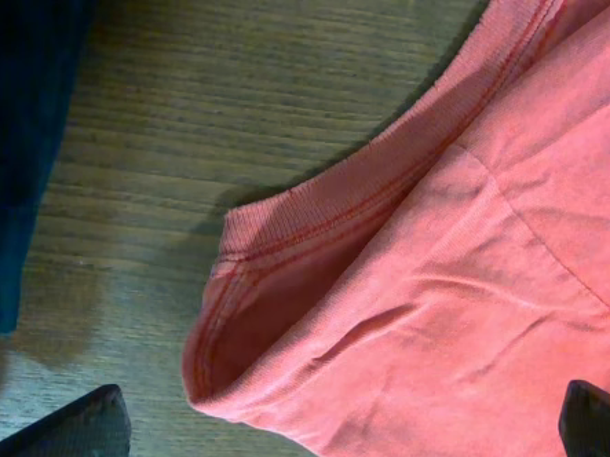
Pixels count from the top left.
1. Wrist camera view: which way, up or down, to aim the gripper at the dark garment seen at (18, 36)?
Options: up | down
up
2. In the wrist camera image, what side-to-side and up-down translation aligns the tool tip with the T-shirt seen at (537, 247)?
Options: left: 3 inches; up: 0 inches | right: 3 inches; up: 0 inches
right: 3 inches; up: 0 inches
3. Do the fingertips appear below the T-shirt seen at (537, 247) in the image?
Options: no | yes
yes
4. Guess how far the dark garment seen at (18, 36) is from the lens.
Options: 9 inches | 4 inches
4 inches
